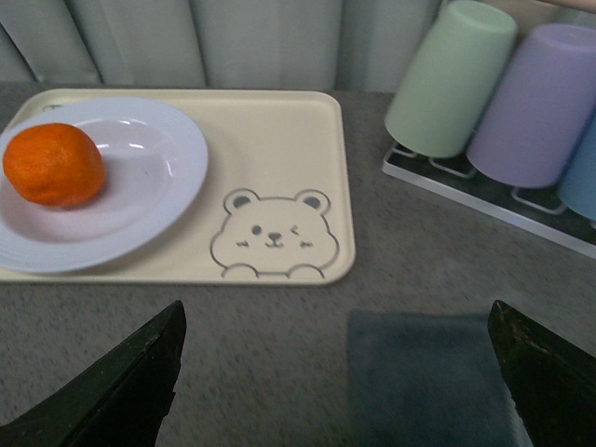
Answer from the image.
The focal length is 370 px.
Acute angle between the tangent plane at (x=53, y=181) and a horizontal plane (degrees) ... 67
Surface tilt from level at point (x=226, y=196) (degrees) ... 1
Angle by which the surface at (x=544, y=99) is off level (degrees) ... 77
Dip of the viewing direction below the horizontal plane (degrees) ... 51
